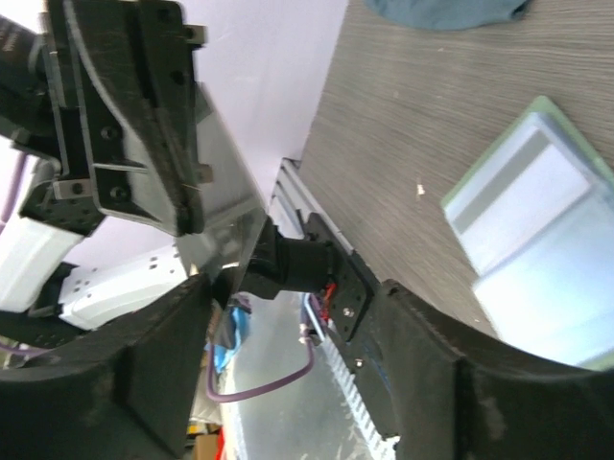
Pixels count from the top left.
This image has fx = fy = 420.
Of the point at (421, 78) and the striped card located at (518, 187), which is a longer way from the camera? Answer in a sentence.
The point at (421, 78) is the more distant one.
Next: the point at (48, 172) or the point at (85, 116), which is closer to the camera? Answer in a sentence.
The point at (85, 116) is closest.
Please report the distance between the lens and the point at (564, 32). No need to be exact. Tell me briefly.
Somewhere near 10 inches.
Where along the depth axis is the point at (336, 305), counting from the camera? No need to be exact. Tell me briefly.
Somewhere near 19 inches.
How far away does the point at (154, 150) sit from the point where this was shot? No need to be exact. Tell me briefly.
Estimated at 6 inches.
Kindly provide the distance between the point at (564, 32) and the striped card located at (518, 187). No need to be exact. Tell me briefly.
About 4 inches.
